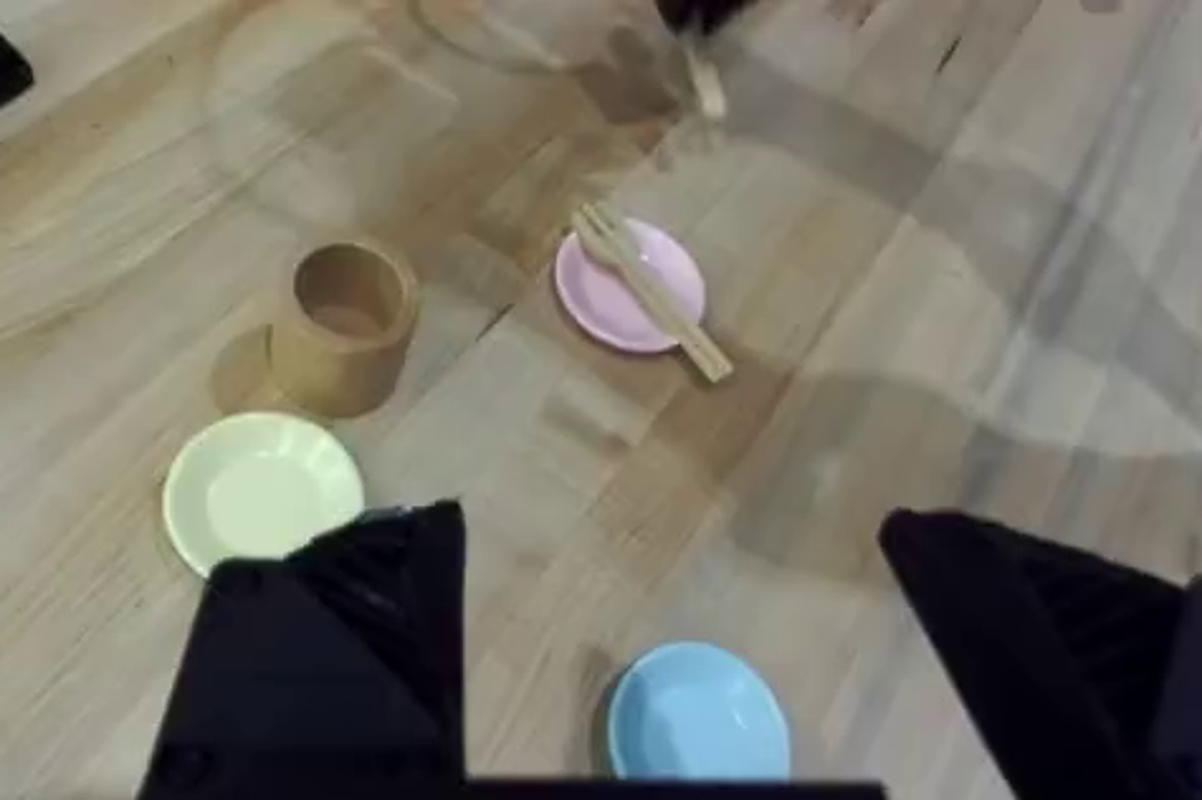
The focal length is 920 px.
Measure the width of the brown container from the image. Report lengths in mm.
about 52 millimetres
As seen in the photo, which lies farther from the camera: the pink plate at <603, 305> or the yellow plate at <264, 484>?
the pink plate
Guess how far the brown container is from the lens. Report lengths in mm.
about 408 millimetres
